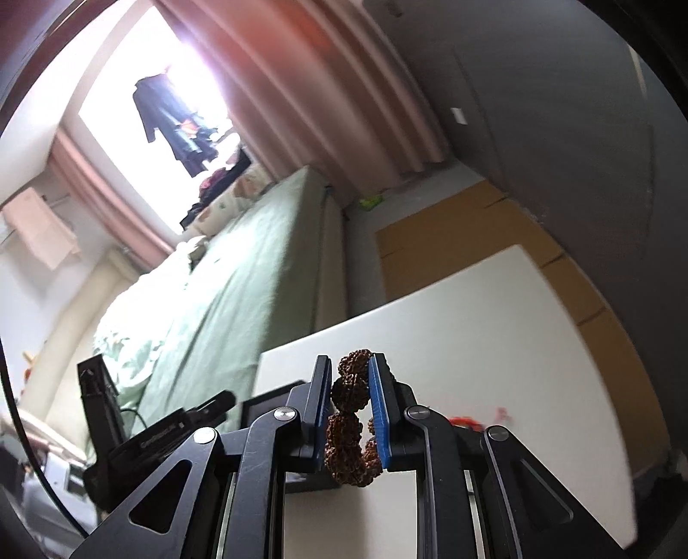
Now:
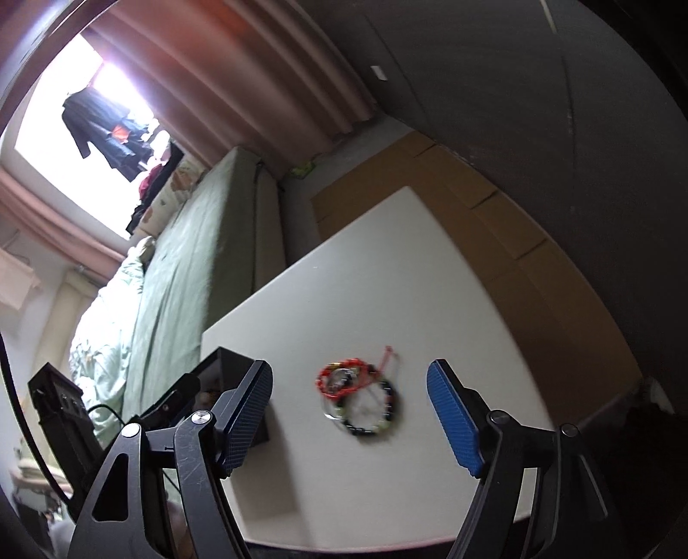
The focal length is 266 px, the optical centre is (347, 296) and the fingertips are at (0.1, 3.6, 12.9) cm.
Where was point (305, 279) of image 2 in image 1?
[392, 324]
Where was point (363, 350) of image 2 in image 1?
[468, 408]
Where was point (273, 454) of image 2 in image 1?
[343, 501]
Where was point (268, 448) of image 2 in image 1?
[338, 494]
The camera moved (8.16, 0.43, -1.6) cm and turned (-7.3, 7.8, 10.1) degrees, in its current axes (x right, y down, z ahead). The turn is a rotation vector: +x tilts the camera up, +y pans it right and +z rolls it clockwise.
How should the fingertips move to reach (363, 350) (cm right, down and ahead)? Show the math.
Match in image 1: (468, 408)
Lens distortion: too large to triangulate
Estimated depth ≈ 24.8 cm
Right of the camera = (x - centre x) · depth / focal length = (363 - 347) · 24.8 / 266 = 1.5 cm
Down from the camera = (y - centre y) · depth / focal length = (350 - 296) · 24.8 / 266 = 5.0 cm
From the fingertips = (right, down, depth) - fingertips = (1.5, 5.0, 24.8) - (0.1, 3.6, 12.9) = (1.4, 1.4, 11.9) cm
Between the fingers? no
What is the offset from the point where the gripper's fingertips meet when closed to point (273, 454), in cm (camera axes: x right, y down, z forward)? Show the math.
Match in image 1: (343, 501)
Lens distortion: too large to triangulate
Estimated depth ≈ 24.8 cm
Right of the camera ≈ -8.3 cm
Down from the camera ≈ 17.6 cm
From the fingertips = (right, down, depth) - fingertips = (-8.3, 17.6, 24.8) - (0.1, 3.6, 12.9) = (-8.4, 14.0, 11.9) cm
Between the fingers? no
